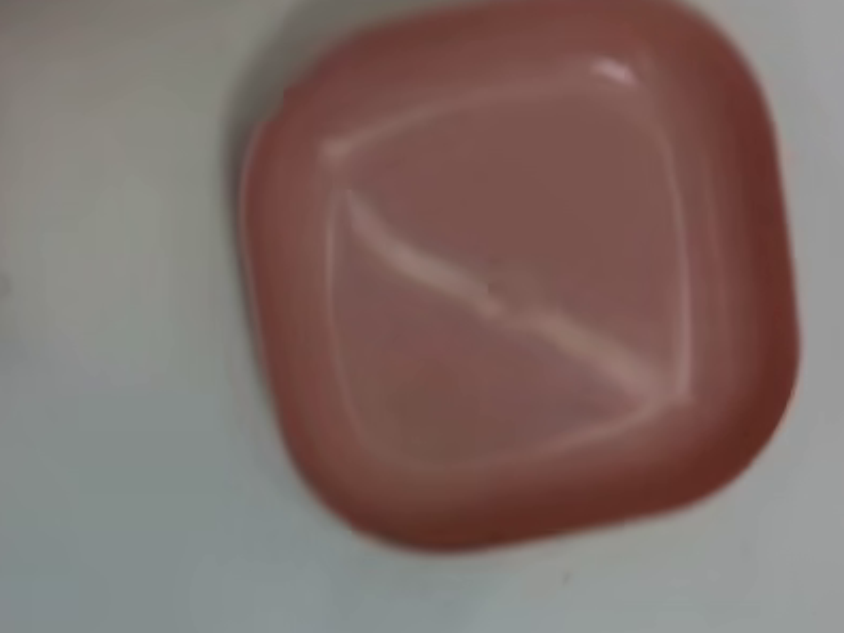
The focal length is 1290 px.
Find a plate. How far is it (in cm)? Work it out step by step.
Position in the image: (516, 265)
Opposite edges: (253, 319), (785, 217)
Apparent size = sqrt((785 - 253)^2 + (319 - 217)^2) = 542 px
True size: about 14.7 cm
Distance from the camera = focal length * true size / apparent size = 1290 * 14.7 / 542 = 35.0 cm
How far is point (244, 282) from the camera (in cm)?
34.5
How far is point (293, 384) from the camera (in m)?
0.34
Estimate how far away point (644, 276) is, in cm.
36.1
